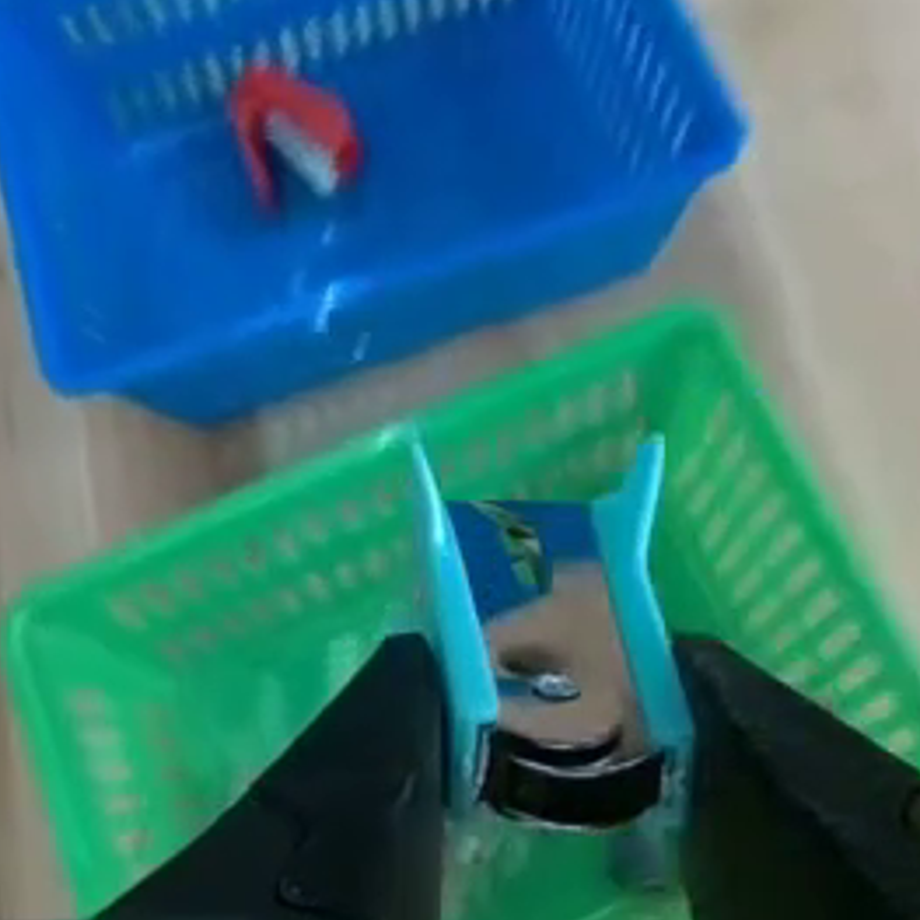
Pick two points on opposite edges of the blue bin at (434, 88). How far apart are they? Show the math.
True span ~ 15.2 cm
Opposite edges: (11, 230), (681, 7)
Span in the image = sqrt((681 - 11)**2 + (230 - 7)**2) = 706 px
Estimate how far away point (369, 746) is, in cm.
8.1
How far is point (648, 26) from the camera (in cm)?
25.4
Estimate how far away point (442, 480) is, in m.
0.24
